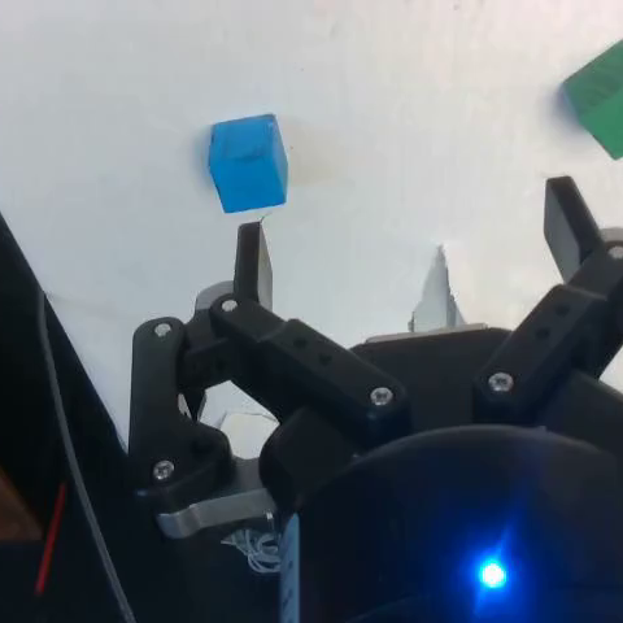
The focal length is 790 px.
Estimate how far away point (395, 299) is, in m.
0.735
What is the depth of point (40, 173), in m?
0.646
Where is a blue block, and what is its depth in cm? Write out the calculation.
Pixel: (247, 162)
Edge pixels: (239, 118), (256, 209)
Apparent size = sqrt((256 - 239)**2 + (209 - 118)**2) = 93 px
Actual size ~ 7.0 cm
Distance from the camera = focal length * actual size / apparent size = 790 * 7.0 / 93 = 59.5 cm
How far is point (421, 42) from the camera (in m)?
0.550
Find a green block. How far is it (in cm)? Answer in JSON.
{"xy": [619, 99], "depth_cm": 51.7}
